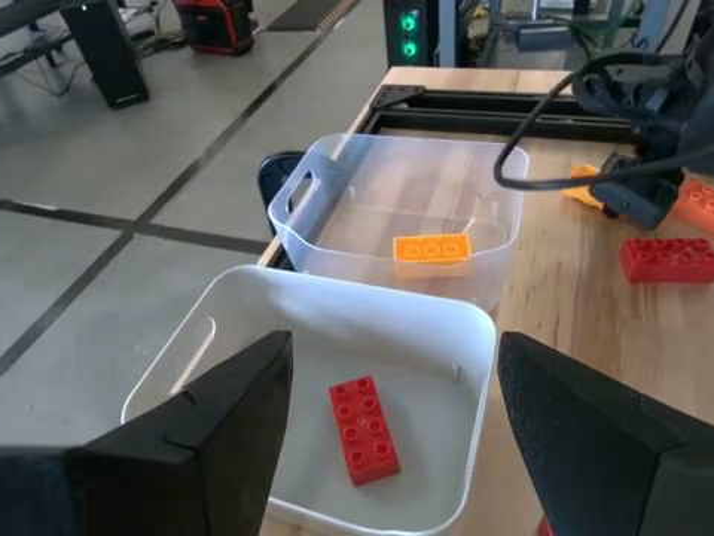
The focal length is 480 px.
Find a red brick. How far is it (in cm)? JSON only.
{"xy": [365, 426], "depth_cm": 30.4}
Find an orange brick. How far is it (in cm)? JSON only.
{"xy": [432, 247], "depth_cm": 40.4}
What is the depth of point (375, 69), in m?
2.789
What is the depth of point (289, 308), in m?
0.355
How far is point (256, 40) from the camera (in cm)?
333.7
